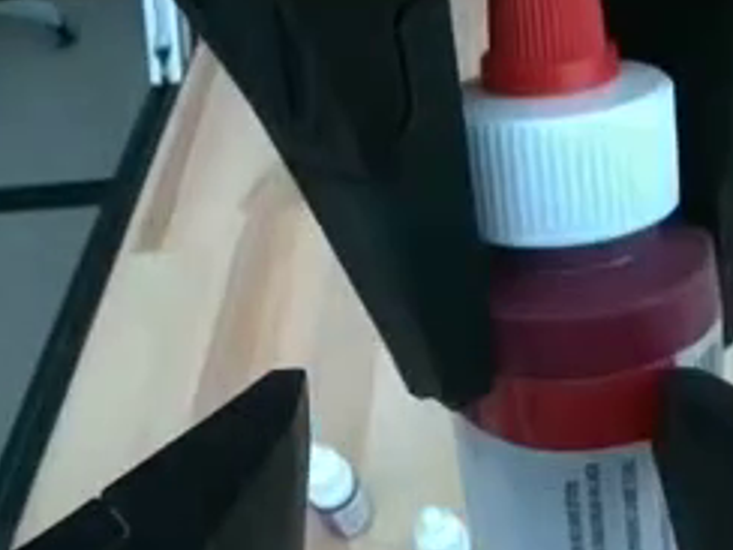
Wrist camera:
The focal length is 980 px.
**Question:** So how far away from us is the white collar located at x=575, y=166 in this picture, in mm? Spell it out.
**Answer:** one hundred two millimetres

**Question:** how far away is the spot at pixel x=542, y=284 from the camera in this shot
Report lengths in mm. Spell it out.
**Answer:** one hundred nine millimetres

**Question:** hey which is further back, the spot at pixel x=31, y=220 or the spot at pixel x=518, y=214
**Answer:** the spot at pixel x=31, y=220

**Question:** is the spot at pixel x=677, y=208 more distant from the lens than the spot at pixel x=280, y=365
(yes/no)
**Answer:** no

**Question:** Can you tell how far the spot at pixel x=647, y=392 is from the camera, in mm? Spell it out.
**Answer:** one hundred ten millimetres

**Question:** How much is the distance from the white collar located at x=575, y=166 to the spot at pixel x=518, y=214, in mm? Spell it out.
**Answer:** eight millimetres

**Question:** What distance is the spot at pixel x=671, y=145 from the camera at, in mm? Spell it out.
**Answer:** one hundred nine millimetres

